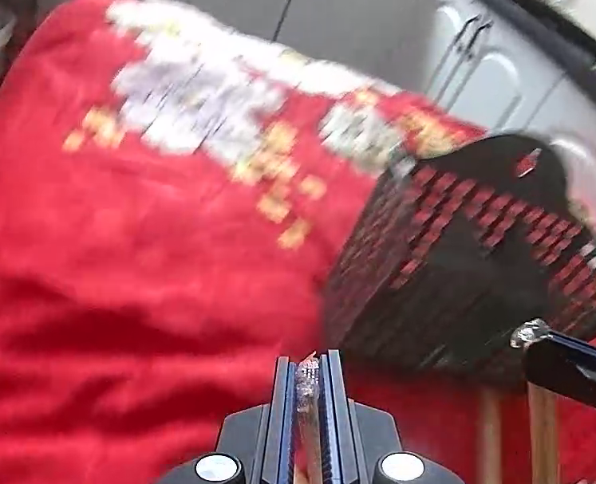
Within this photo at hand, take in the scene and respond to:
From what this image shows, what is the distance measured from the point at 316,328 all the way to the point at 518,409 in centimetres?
16.8

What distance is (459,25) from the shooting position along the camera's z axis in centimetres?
128.8

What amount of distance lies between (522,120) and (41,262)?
40.26 inches

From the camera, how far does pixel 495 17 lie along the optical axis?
1129 millimetres

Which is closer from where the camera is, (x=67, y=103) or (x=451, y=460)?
(x=451, y=460)

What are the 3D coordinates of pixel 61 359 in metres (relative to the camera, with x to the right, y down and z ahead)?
(-0.126, 0.062, 0.235)

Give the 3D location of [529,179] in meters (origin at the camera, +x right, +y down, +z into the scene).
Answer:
(0.148, -0.041, 0.290)

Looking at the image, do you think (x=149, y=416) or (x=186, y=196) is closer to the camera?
(x=149, y=416)

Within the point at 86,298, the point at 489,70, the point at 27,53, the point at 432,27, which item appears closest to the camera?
the point at 86,298

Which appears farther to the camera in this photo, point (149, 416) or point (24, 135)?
point (24, 135)

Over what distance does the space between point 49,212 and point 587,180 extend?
33.96 inches

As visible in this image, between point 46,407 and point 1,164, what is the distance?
192mm

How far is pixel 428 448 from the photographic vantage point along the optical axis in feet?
0.91

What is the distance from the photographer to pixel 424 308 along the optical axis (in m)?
0.27

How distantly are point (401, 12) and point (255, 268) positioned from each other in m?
1.54

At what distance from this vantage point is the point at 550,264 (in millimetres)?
338

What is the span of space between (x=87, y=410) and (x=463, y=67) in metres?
1.31

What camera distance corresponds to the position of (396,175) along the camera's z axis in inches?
10.40

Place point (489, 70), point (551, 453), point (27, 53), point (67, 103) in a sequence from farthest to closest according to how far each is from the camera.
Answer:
point (489, 70) > point (27, 53) > point (67, 103) > point (551, 453)

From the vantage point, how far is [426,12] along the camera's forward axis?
149.3 cm

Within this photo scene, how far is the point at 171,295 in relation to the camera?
287mm

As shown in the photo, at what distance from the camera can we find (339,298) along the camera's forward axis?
30.6 cm

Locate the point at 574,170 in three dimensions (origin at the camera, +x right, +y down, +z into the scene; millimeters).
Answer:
(526, -140, 826)
